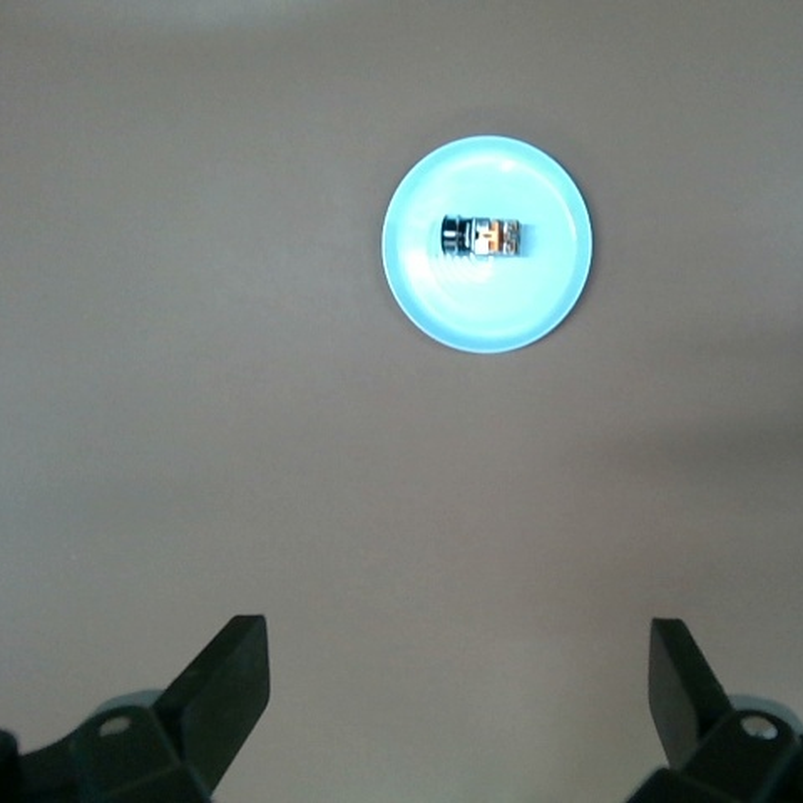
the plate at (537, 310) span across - 19 cm
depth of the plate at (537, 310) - 59 cm
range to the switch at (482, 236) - 55 cm
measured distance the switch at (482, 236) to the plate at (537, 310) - 8 cm
